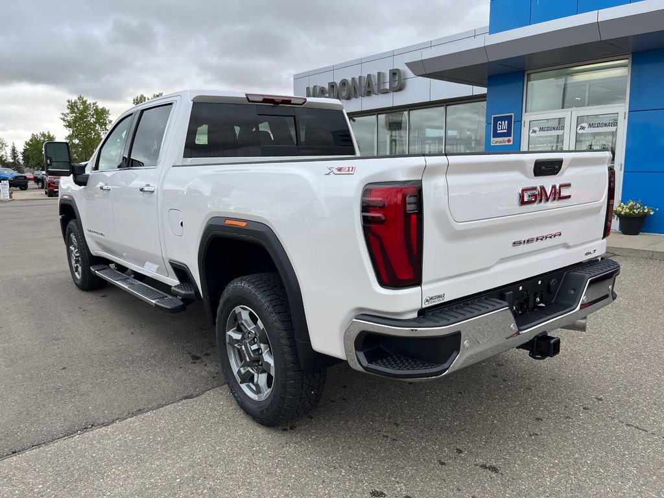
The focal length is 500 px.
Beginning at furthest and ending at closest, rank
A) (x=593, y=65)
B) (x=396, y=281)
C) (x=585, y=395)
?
(x=593, y=65) > (x=585, y=395) > (x=396, y=281)

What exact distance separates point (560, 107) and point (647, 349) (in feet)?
26.0

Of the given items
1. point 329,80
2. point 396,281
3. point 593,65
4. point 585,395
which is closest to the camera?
point 396,281

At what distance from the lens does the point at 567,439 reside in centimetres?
280

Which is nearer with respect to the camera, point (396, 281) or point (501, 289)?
point (396, 281)

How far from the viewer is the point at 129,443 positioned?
9.18ft

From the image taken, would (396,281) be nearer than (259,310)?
Yes

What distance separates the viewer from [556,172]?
9.15 feet

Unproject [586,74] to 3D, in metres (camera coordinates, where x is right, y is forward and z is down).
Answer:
(5.14, 10.12, -3.53)

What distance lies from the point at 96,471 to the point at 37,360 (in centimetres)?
186

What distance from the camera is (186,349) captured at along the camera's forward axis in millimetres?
4215

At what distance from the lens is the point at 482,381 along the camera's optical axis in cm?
352

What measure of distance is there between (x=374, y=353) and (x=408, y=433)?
0.81 m

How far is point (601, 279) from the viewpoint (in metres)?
3.06

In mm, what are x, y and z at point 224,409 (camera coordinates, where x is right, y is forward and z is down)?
(-681, 3176, 1018)

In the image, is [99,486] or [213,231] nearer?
[99,486]

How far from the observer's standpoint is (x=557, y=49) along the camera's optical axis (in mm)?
9211

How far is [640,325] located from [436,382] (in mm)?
2352

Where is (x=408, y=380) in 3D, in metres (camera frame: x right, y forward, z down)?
(0.34, 2.25, 0.59)

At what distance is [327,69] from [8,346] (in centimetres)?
1670

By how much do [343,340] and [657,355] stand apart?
2957mm

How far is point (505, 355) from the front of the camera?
399cm

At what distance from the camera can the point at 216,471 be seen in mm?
2537
